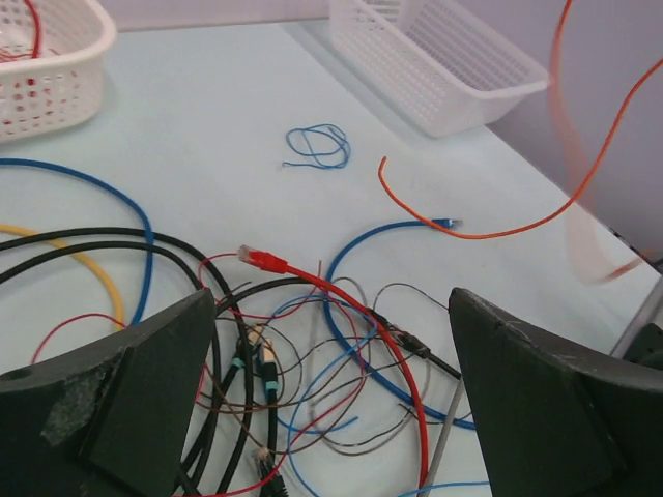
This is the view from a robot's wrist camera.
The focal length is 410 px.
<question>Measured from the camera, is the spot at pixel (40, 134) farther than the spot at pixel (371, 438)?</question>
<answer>Yes</answer>
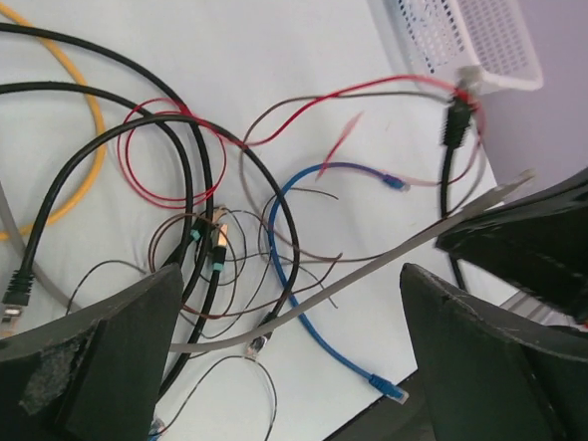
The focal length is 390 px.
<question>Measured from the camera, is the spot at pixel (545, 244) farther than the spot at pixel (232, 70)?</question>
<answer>No</answer>
